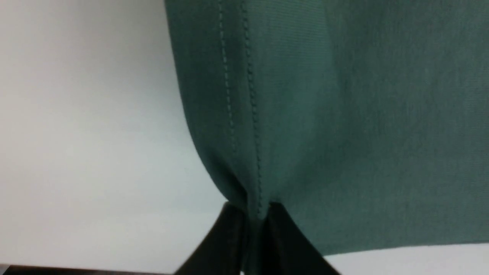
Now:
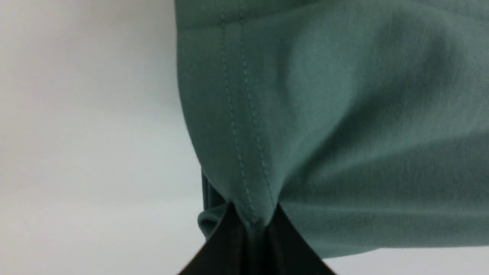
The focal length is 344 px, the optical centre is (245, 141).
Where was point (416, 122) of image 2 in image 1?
out of view
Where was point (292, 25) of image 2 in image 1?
out of view
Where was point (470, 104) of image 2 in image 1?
out of view
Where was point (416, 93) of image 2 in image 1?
out of view
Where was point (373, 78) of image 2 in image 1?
out of view
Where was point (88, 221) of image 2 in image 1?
out of view
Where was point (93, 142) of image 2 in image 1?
out of view
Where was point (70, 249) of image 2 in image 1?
out of view
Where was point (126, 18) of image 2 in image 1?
out of view
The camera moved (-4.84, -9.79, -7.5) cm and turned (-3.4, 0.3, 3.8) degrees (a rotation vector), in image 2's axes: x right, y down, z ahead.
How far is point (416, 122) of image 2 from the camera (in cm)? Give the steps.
In image 1: out of view, so can't triangulate
Estimated depth ≈ 14.6 cm
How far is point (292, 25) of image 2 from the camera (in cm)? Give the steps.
In image 1: out of view, so can't triangulate
Estimated depth ≈ 12.8 cm
